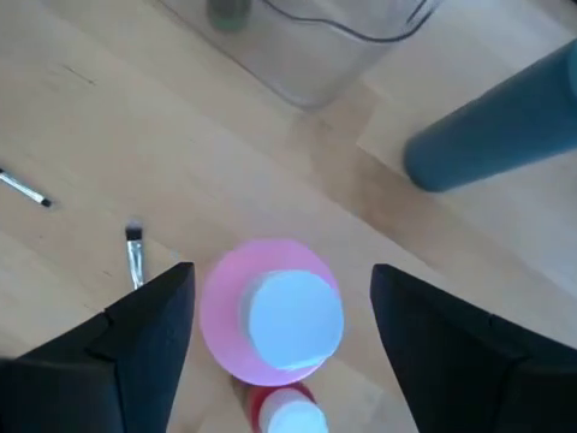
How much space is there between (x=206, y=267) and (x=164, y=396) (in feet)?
0.60

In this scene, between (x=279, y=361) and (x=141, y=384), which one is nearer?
(x=141, y=384)

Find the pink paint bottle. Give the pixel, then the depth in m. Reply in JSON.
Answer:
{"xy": [277, 310], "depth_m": 0.104}

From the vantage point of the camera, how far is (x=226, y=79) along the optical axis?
282 mm

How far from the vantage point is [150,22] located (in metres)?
0.27

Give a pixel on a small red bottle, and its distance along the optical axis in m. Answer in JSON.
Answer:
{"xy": [284, 414], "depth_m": 0.164}

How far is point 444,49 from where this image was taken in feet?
1.10

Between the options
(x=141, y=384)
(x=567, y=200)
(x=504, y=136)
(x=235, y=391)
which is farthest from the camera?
(x=567, y=200)

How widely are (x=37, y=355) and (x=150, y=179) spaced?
0.21 metres

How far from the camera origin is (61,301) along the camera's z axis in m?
0.23

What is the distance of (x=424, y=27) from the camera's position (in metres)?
0.33

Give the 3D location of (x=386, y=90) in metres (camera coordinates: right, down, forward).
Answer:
(0.076, -0.099, 0.315)

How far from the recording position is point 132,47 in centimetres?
26.7

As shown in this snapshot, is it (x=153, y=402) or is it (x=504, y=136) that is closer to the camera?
(x=153, y=402)

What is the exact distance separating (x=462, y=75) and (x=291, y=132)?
0.16 metres

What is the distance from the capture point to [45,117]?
0.803 feet

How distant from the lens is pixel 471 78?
13.32 inches

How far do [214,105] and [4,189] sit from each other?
0.15 m

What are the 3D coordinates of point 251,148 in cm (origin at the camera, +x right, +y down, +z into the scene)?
(-2.7, -4.9, 27.9)
